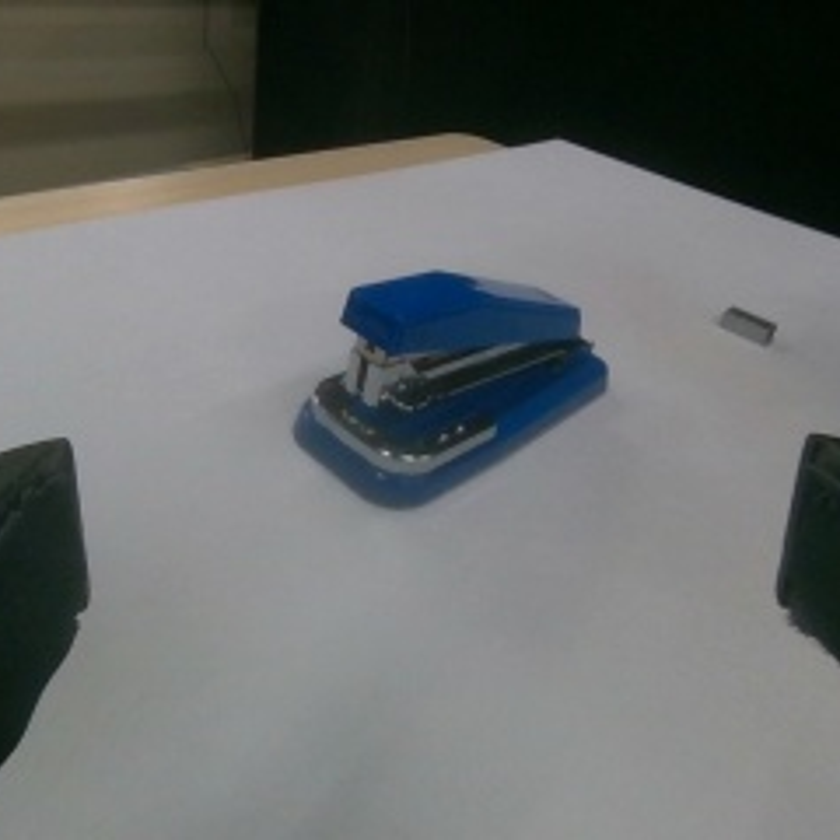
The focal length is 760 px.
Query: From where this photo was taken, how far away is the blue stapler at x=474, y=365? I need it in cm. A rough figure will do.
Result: 27 centimeters
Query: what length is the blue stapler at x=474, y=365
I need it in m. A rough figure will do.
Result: 0.11 meters
